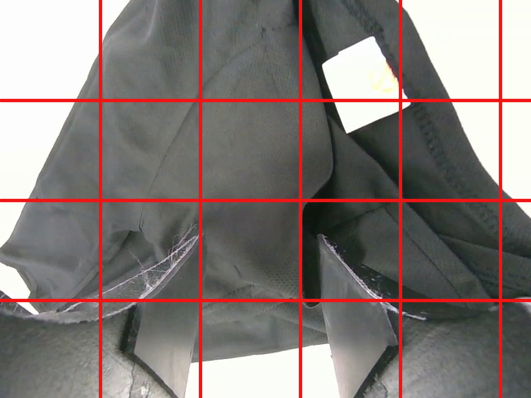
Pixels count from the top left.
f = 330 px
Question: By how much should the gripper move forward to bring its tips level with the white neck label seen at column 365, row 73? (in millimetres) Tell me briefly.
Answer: About 41 mm along the axis.

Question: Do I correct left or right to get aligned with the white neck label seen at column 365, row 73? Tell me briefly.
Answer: I'm going with right.

